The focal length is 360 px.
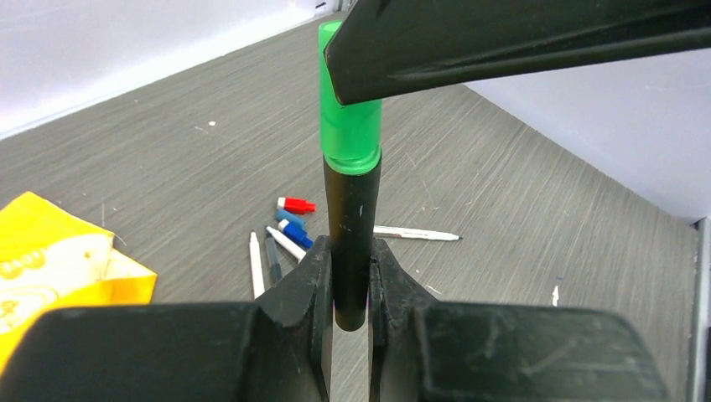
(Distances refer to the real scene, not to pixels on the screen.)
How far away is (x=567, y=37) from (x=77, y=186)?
43.4cm

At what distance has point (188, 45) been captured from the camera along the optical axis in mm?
508

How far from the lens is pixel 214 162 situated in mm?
414

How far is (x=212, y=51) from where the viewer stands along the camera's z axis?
53.4 centimetres

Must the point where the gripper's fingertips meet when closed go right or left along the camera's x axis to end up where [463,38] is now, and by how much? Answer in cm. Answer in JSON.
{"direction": "right", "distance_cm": 2.2}

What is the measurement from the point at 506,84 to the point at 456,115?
119mm

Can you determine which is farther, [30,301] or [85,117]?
[85,117]

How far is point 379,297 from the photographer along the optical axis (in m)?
0.087

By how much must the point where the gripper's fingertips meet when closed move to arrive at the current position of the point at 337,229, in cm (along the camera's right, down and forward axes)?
(-0.3, -1.0, -3.7)

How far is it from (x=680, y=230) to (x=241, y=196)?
2.052 ft

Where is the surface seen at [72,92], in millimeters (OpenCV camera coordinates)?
(-333, -131, 422)

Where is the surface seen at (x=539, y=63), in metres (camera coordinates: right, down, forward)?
(0.033, -0.025, 0.065)

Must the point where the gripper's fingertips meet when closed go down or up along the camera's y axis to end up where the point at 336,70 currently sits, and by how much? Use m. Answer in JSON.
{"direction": "up", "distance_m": 0.047}

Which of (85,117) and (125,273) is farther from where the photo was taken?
(85,117)

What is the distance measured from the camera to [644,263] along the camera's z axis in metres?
0.474

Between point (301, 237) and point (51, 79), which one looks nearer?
point (301, 237)

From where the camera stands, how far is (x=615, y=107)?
542 millimetres

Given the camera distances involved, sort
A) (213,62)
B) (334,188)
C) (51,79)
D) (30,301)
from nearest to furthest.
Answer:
1. (334,188)
2. (30,301)
3. (51,79)
4. (213,62)

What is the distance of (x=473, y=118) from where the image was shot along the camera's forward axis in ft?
1.910

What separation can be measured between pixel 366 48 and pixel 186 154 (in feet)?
1.288

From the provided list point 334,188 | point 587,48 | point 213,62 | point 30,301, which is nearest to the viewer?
point 587,48

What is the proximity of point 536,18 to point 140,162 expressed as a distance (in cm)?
42.5

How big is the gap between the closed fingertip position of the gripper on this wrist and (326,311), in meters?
0.055

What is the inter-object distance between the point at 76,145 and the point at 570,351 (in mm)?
484

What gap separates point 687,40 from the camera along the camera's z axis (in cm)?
5.6

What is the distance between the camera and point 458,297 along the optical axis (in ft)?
1.252

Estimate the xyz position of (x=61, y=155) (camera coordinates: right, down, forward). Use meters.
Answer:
(-0.308, -0.050, 0.376)
